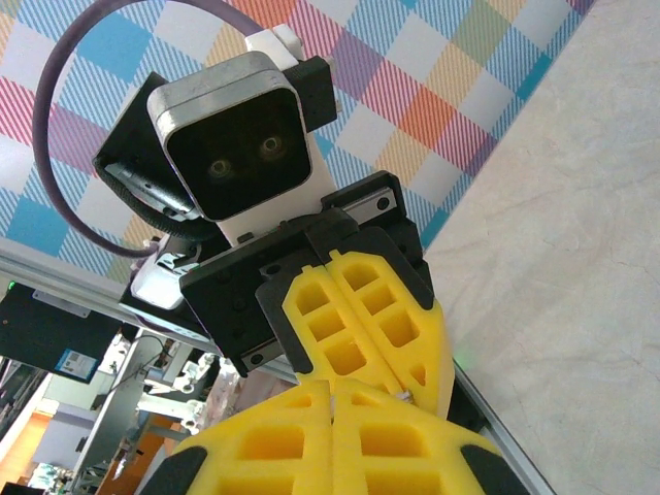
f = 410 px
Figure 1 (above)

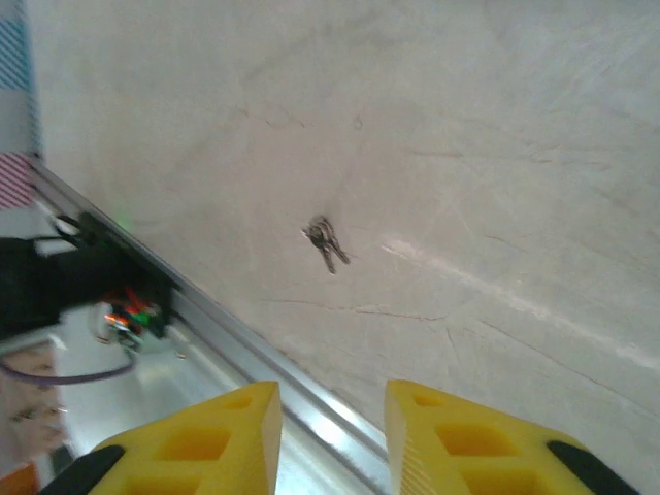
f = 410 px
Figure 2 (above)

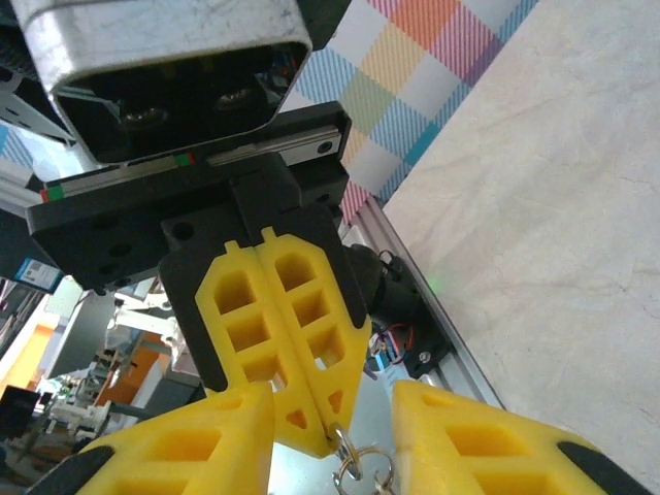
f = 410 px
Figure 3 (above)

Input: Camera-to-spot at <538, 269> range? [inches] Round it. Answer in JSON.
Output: {"answer_in": 16}
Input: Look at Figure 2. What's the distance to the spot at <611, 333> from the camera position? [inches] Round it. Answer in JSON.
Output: {"answer_in": 6}
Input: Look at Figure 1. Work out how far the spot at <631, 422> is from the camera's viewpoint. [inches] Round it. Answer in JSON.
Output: {"answer_in": 15}
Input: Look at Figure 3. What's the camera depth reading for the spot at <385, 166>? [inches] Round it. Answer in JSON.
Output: {"answer_in": 31}
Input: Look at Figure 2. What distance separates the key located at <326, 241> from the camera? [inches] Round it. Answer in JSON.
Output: {"answer_in": 9}
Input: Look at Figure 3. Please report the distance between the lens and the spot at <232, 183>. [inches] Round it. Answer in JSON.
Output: {"answer_in": 5}
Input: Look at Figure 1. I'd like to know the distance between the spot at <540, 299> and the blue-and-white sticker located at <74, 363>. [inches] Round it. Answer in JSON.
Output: {"answer_in": 35}
